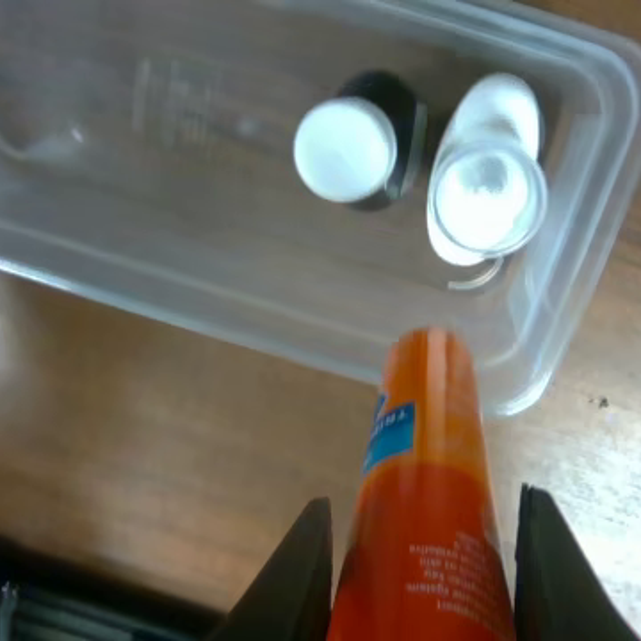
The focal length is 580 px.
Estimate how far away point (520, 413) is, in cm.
32.5
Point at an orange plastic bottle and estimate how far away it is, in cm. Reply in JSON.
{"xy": [421, 590], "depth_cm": 7.6}
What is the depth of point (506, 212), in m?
0.17
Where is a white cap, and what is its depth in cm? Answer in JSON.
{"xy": [346, 150], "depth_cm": 17.4}
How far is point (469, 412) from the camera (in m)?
0.12
